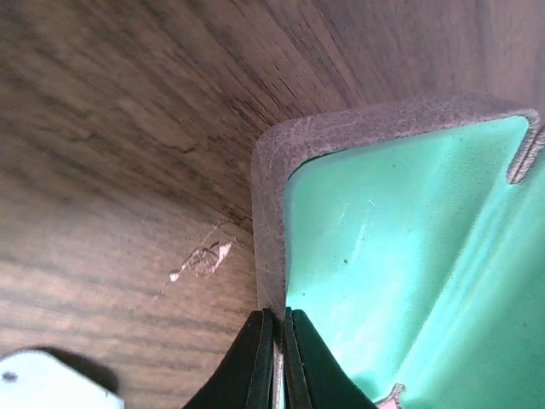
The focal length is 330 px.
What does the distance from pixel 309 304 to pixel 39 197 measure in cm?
9.9

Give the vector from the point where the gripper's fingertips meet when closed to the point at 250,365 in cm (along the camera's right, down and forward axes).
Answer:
(-0.5, -0.5, -3.3)

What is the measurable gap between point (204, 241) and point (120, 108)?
0.05 m

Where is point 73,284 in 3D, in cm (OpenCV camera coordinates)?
(-5.7, 2.2, 9.3)

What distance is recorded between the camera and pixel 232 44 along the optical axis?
8.7 centimetres

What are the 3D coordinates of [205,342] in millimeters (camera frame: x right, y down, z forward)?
(-29, 56, 137)

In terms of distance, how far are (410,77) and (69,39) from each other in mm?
116

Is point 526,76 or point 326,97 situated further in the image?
point 526,76

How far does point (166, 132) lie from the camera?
0.09 meters

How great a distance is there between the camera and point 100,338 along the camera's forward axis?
0.11 m

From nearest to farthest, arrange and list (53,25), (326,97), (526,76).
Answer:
(53,25) < (326,97) < (526,76)

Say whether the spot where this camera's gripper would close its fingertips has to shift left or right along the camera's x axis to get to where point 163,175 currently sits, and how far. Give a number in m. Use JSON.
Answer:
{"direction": "left", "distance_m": 0.032}

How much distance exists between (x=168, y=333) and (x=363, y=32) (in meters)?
0.12

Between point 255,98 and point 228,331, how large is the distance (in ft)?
0.32

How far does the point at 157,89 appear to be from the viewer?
82mm

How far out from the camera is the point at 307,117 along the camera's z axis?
11.1cm

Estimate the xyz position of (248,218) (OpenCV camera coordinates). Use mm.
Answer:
(-10, 4, 118)

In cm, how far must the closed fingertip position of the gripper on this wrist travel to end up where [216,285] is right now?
3.8

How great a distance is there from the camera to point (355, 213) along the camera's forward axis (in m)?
0.12

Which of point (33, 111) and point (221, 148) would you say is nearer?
point (33, 111)

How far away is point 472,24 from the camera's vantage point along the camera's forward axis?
0.453 feet

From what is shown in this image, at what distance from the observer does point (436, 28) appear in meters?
0.13

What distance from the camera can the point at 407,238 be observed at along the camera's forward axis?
0.457 feet

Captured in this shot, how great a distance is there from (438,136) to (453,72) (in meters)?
0.05

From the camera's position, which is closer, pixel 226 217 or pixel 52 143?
pixel 52 143

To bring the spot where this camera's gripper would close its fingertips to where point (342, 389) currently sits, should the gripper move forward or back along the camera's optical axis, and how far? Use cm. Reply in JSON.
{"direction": "back", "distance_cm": 4.2}

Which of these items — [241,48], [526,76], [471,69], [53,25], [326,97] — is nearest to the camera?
[53,25]
